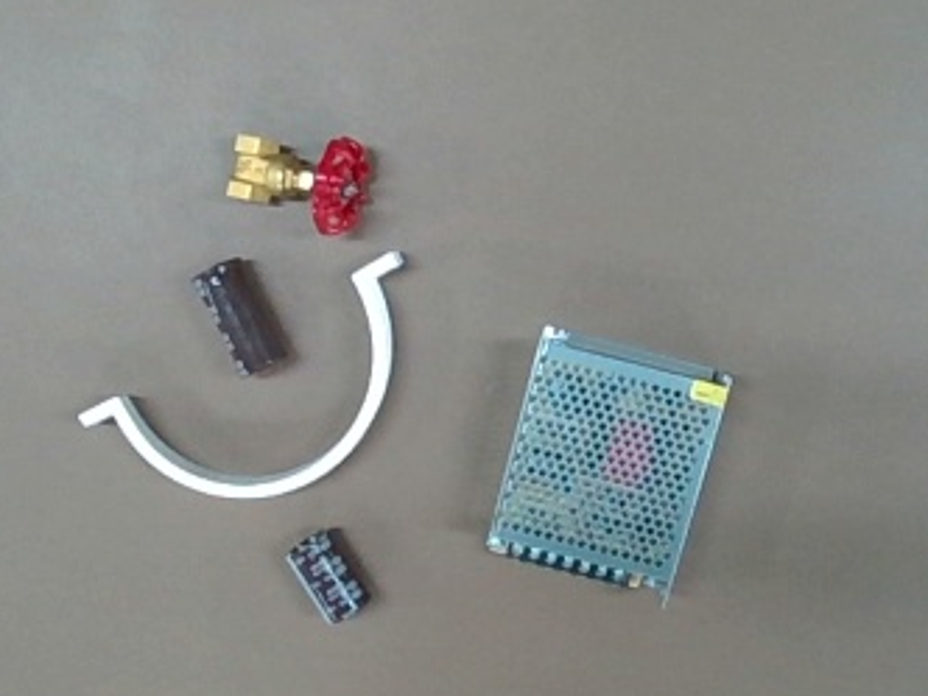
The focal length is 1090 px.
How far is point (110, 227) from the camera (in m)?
0.60
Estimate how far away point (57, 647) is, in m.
0.64
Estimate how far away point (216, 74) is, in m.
0.59
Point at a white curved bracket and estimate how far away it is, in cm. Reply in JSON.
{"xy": [216, 484], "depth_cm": 60.0}
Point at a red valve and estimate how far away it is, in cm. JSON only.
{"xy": [339, 177], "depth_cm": 55.5}
